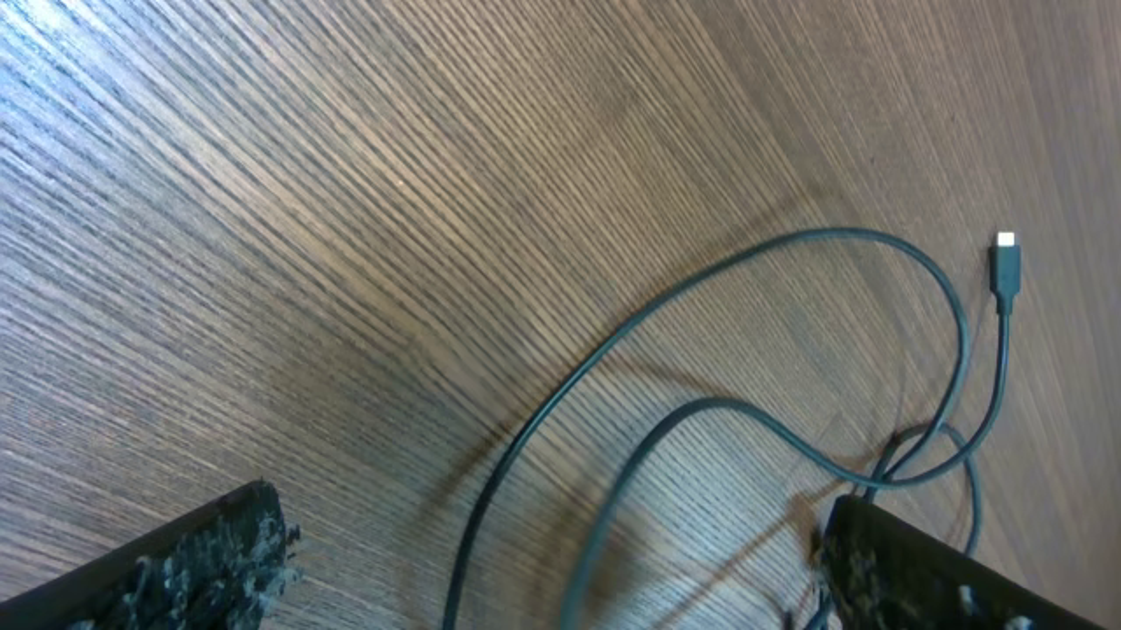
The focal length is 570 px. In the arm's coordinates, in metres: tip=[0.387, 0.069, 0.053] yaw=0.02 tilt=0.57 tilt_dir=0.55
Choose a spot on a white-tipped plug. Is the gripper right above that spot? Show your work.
White-tipped plug: pixel (1006, 265)
Going straight down, the gripper lands at: (438, 401)
Gap right in the image ≈ 0.289 m
Gap up in the image ≈ 0.028 m
Image right, in the arm's axes = (cos(yaw), sin(yaw)) = (cos(0.02), sin(0.02)) = (1.000, 0.020)
Image up, in the arm's axes = (-sin(yaw), cos(yaw)) = (-0.020, 1.000)
Move = gap right · image right + gap up · image up = 0.289 · (1.000, 0.020) + 0.028 · (-0.020, 1.000) = (0.288, 0.034) m
New position = tip + move = (0.387, 0.069) + (0.288, 0.034) = (0.675, 0.103) m
Distance to move = √(0.288² + 0.034²) = 0.290 m
Lined up (within 0.02 m)? 0.290 ≥ 0.02, so no
